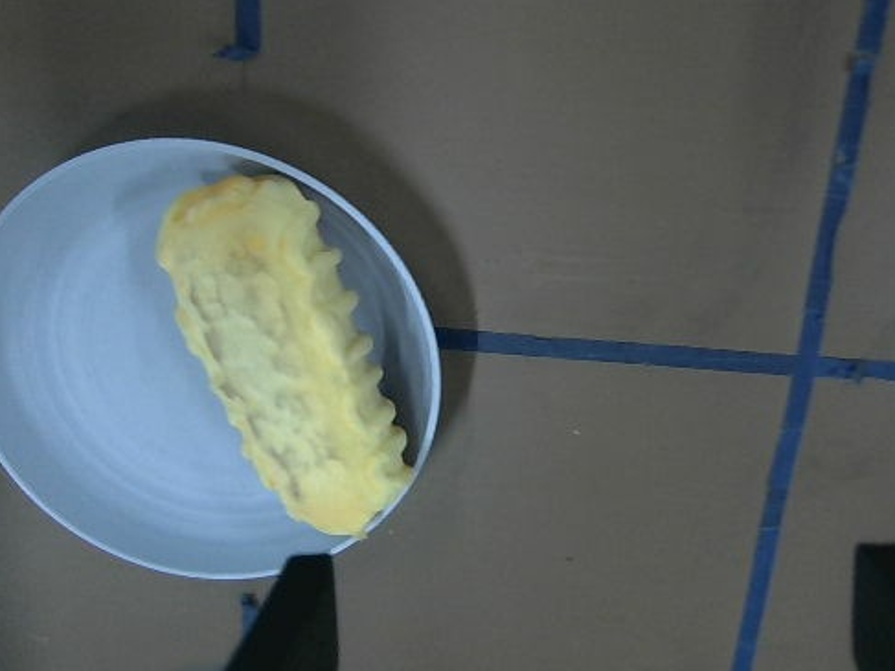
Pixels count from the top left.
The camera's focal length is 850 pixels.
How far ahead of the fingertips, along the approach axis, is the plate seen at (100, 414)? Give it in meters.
About 0.225 meters.
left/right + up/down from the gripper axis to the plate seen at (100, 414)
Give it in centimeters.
Left: 20.6 centimeters / down: 3.3 centimeters.
